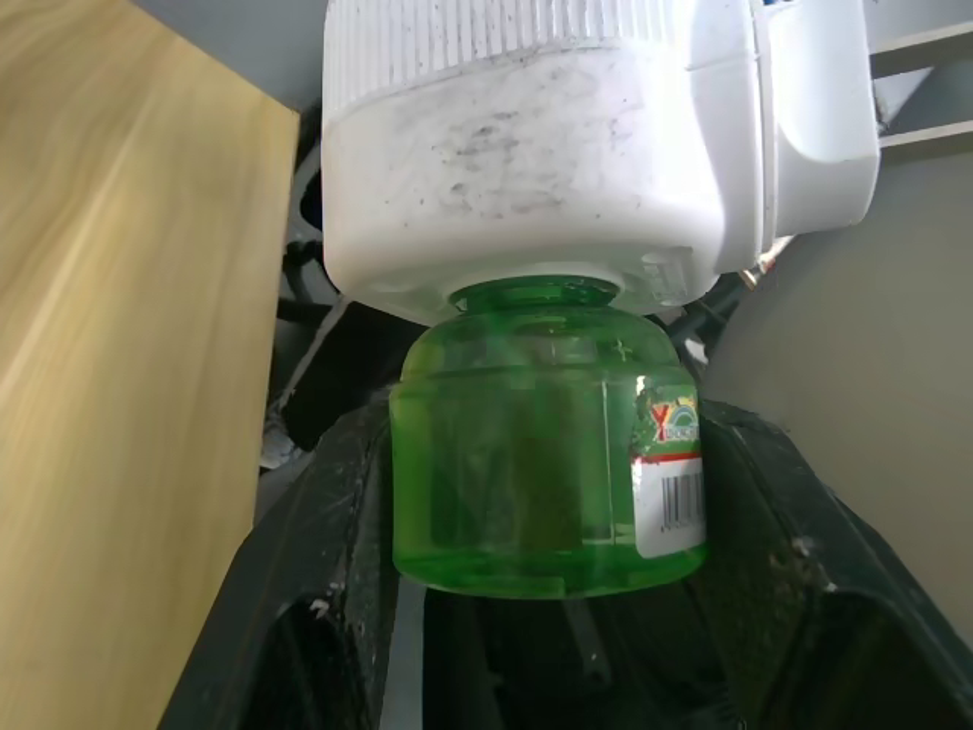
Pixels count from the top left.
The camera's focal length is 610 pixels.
The green liquid bottle located at 538,458 sits 0.07 meters from the camera.
The real width of the green liquid bottle located at 538,458 is roughly 0.04 meters.
